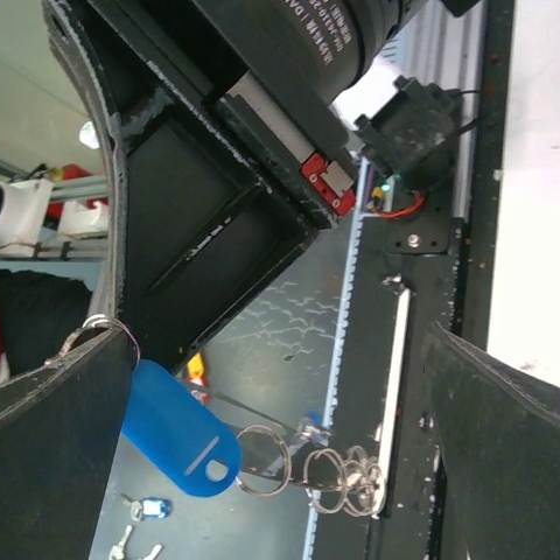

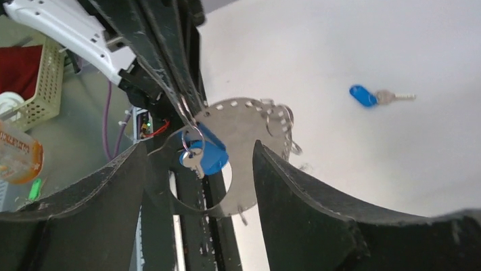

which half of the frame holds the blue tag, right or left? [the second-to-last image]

left

